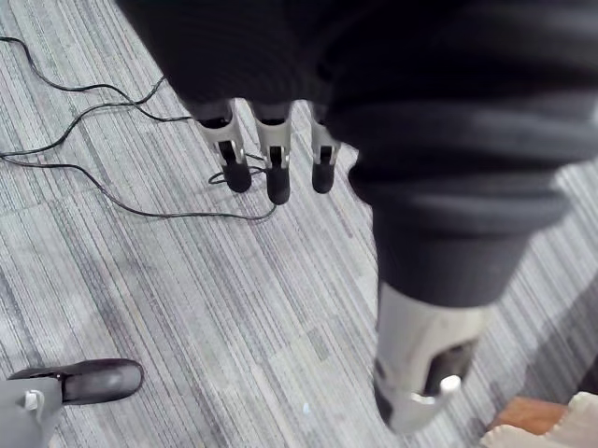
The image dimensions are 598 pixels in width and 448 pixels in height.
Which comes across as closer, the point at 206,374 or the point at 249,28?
the point at 249,28

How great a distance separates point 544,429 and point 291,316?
58.0 cm

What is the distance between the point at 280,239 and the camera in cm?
63.4

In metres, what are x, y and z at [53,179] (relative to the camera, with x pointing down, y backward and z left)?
(-0.104, -0.548, 0.493)

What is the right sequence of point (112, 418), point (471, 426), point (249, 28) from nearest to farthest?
point (249, 28), point (112, 418), point (471, 426)

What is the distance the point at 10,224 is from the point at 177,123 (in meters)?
0.36

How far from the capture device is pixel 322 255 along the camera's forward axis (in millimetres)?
651

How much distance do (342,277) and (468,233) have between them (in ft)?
2.03

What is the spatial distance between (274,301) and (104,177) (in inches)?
16.84

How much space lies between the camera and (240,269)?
1.953ft

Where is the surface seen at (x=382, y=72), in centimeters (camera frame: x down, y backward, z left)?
(-2.5, -4.4, -1.2)

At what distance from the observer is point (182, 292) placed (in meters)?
0.56

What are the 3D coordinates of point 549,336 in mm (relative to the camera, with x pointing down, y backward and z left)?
(297, -805, -697)

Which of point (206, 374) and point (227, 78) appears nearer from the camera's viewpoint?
point (227, 78)

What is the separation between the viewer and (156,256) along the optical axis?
560mm

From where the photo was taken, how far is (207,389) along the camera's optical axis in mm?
533

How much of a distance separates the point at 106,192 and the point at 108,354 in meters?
0.31

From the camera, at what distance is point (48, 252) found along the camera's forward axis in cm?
51.6

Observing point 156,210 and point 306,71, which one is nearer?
point 306,71

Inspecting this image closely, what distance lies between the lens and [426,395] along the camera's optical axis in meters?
0.06

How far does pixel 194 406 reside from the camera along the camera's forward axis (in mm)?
521

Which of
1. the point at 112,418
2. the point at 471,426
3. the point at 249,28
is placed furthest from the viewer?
the point at 471,426
